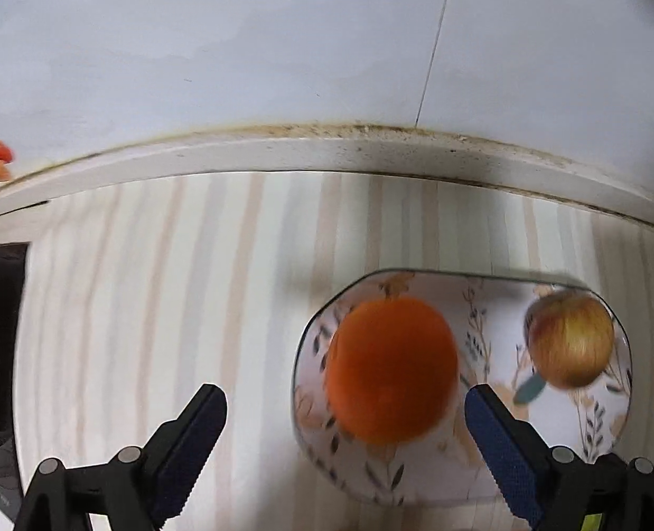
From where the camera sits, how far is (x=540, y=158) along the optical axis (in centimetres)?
21.8

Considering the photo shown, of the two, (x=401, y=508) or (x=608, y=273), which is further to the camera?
(x=608, y=273)

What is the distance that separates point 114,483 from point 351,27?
0.22 metres

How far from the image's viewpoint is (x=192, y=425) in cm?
8.1

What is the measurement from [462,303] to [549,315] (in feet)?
0.21

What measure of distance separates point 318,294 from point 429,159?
0.14 m

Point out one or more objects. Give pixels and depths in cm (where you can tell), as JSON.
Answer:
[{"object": "large orange", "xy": [391, 368], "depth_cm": 14.3}, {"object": "floral plate", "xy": [485, 477]}, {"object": "striped counter", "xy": [157, 306], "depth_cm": 24.5}]

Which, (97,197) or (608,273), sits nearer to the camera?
(608,273)

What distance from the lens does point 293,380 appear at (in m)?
0.19

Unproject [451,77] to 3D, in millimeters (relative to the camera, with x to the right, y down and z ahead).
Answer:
(77, -123, 172)

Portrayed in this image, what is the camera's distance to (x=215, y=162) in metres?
0.27

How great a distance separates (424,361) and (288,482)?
14.4 centimetres

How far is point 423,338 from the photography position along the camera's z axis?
5.85 inches

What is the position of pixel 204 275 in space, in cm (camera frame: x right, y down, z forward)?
(-9.9, 0.7, 25.0)

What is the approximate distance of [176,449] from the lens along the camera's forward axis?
71mm

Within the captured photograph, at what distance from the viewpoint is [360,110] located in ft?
0.71

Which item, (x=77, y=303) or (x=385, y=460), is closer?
(x=385, y=460)

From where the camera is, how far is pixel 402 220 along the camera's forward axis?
252 millimetres
